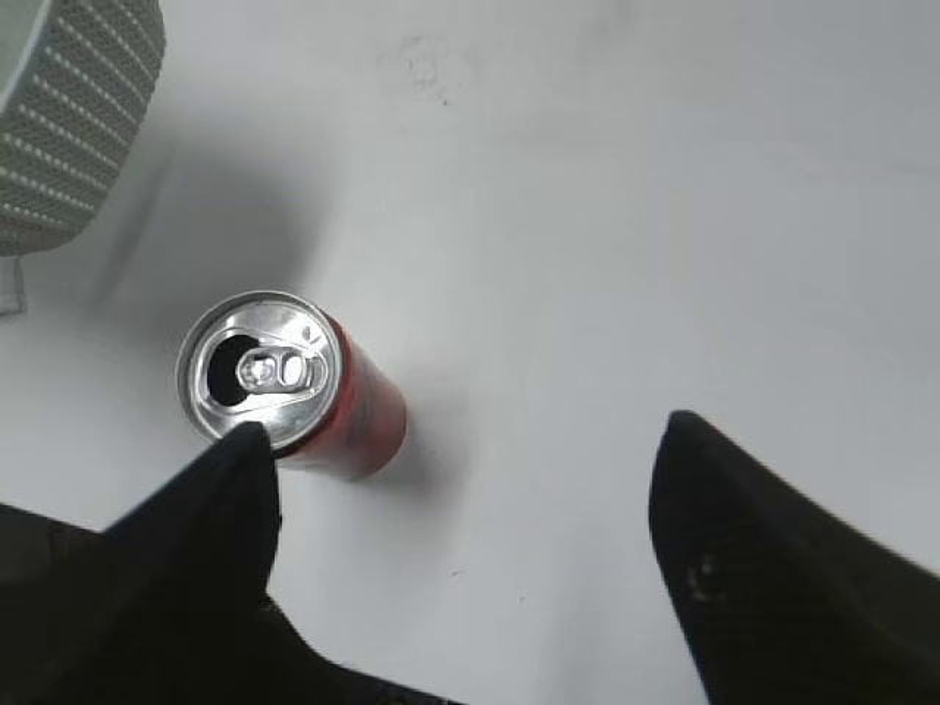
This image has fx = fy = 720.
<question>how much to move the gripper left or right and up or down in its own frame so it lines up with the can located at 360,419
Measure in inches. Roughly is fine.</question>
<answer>left 1 inch, down 3 inches</answer>
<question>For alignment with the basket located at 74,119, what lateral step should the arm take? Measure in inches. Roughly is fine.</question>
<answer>left 5 inches</answer>
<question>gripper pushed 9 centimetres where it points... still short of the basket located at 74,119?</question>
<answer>yes</answer>
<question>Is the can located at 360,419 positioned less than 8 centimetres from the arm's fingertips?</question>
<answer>no</answer>
